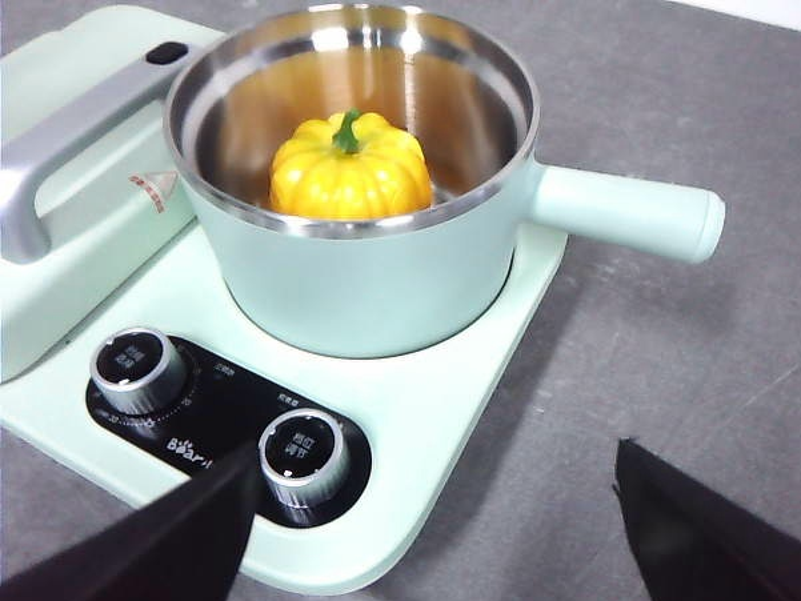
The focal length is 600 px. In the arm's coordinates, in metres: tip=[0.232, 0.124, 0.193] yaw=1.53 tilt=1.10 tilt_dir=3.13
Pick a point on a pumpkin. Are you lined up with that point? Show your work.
Pumpkin: at (351, 168)
Spot straight below the gripper: below the image
Gap right in the image ≈ -0.045 m
Gap up in the image ≈ 0.183 m
Image right, in the arm's axes = (cos(yaw), sin(yaw)) = (cos(1.53), sin(1.53)) = (0.041, 0.999)
Image up, in the arm's axes = (-sin(yaw), cos(yaw)) = (-0.999, 0.041)
Move = gap right × image right + gap up × image up = -0.045 × (0.041, 0.999) + 0.183 × (-0.999, 0.041) = (-0.185, -0.037) m
Goal = tip + move = (0.232, 0.124) + (-0.185, -0.037) = (0.047, 0.087) m
Length of the move = √((-0.185)² + (-0.037)²) = 0.189 m
Lined up (within 0.02 m)? 0.189 ≥ 0.02, so no
